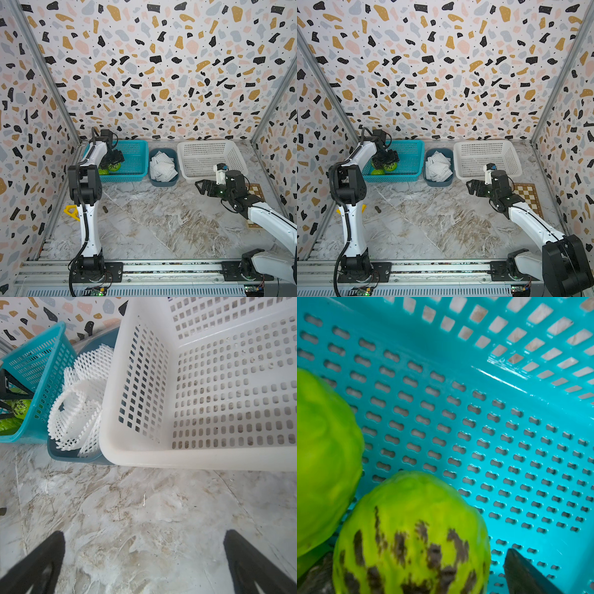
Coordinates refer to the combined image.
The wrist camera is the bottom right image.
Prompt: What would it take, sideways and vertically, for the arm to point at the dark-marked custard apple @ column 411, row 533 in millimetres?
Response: Left 4 millimetres and up 37 millimetres

